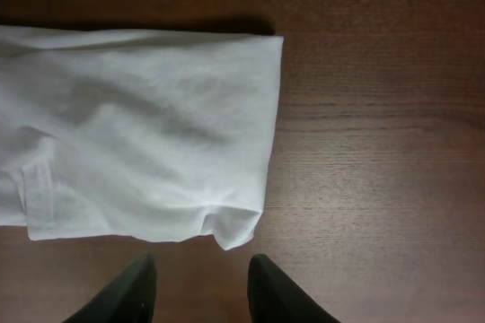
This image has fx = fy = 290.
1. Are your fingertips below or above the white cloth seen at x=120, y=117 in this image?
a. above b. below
b. below
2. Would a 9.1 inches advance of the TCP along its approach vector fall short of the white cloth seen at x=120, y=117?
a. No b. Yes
a. No
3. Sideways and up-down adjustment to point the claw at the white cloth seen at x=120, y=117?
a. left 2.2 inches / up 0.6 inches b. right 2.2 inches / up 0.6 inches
a. left 2.2 inches / up 0.6 inches
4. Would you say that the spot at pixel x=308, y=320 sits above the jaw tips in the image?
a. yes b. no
b. no
